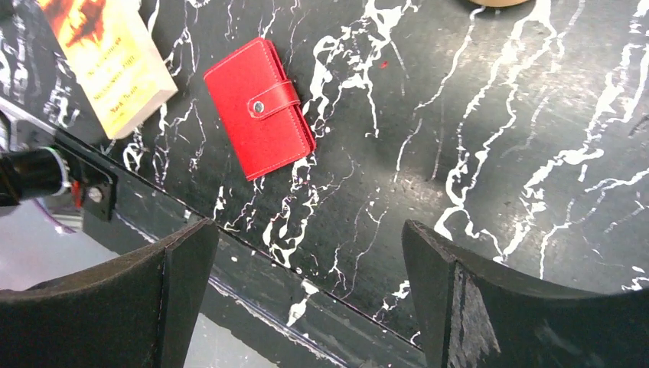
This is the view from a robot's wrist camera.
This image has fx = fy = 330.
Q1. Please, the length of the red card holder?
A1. 0.104m

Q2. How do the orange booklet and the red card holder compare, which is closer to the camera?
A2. The red card holder

